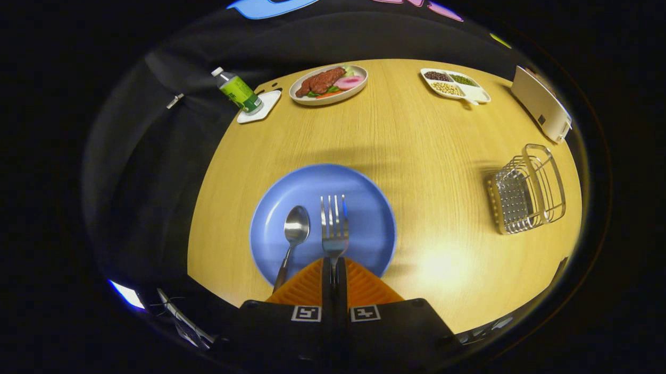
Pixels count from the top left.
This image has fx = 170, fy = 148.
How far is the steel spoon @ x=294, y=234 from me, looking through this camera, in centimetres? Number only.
23.0
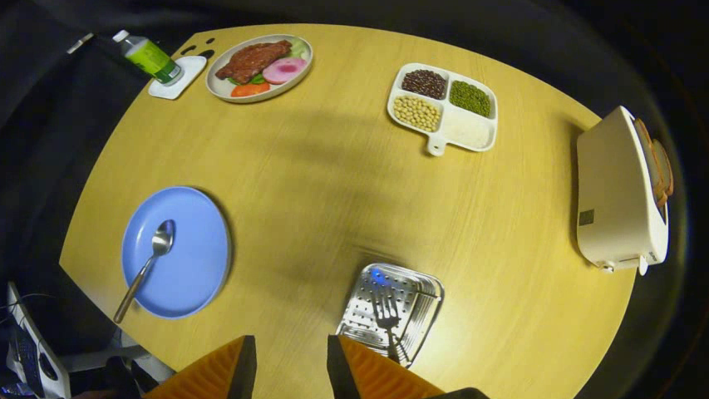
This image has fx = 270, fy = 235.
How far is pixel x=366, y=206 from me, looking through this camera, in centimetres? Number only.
32.9
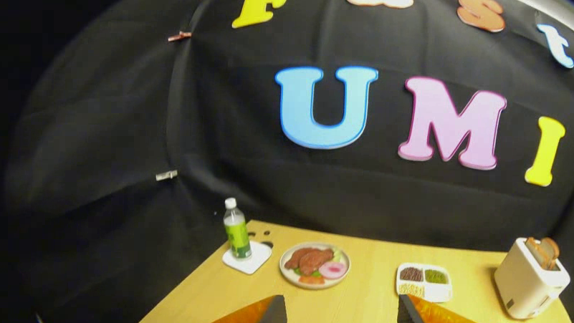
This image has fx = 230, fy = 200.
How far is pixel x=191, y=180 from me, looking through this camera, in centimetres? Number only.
99.0
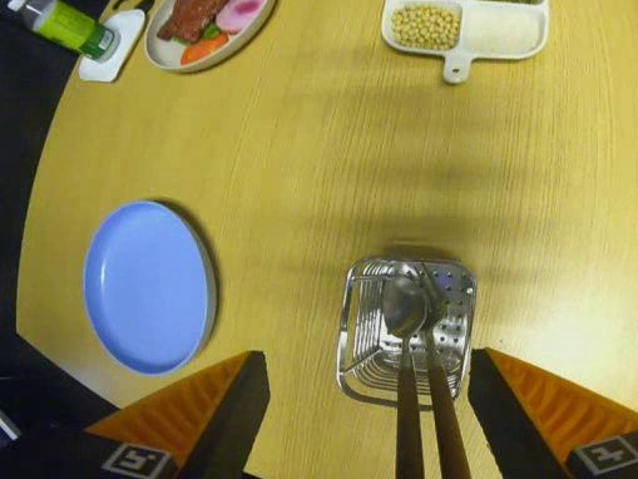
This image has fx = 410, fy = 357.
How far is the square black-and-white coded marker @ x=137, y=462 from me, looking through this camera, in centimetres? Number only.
7.2
